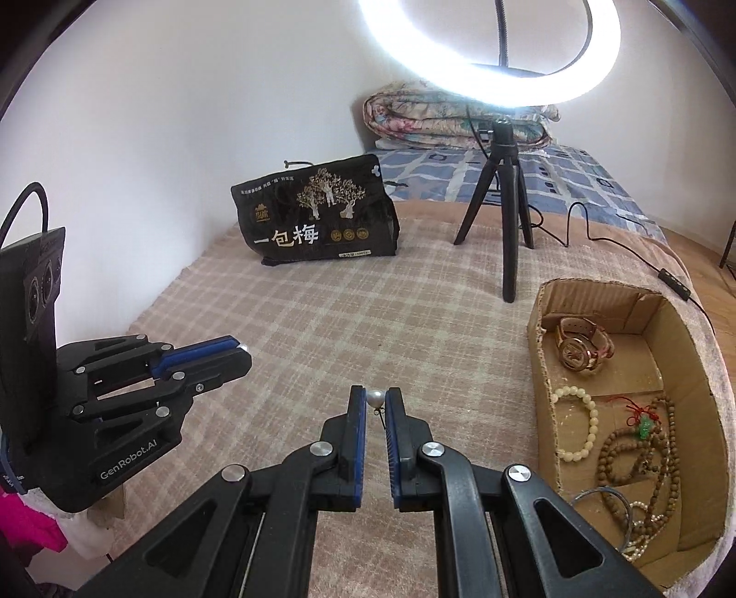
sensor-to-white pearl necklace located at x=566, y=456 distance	16 cm
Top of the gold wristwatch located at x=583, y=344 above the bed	4 cm
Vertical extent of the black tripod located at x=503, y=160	18 cm
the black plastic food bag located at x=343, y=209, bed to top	13 cm
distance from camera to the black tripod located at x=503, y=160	25 cm
